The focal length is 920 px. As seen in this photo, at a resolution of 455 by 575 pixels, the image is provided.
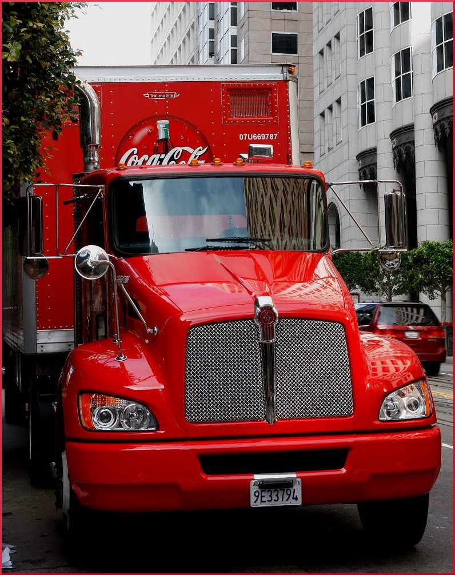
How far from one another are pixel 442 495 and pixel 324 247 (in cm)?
271

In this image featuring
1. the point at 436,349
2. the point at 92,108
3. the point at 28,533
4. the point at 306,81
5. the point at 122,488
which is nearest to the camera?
the point at 122,488

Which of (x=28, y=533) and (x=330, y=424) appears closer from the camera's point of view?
(x=330, y=424)

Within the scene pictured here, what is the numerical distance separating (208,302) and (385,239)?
2139 mm

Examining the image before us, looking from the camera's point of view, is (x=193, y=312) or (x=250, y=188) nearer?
(x=193, y=312)

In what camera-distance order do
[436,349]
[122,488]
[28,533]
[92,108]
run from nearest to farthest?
[122,488]
[28,533]
[92,108]
[436,349]

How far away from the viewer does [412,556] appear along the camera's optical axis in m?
5.90

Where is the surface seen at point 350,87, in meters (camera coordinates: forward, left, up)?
(53.75, -7.20, 11.73)

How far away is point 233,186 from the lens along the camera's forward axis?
6.84 m

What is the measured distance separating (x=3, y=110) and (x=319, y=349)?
508 cm

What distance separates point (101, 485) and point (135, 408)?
47 cm

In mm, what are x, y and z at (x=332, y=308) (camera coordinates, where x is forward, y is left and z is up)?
(5668, -653, -129)

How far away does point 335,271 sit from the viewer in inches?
254

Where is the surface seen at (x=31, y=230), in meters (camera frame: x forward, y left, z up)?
(6.70, 1.43, 0.42)

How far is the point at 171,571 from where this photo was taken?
18.5 feet

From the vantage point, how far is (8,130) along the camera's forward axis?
888 cm

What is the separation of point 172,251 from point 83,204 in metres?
1.35

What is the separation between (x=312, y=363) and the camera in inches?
216

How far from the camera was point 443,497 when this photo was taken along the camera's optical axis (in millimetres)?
7926

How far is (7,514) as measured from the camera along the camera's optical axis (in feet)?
24.6

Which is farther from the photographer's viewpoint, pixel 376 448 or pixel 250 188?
pixel 250 188

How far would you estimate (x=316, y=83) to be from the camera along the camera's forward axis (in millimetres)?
62094

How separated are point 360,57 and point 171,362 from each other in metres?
48.5
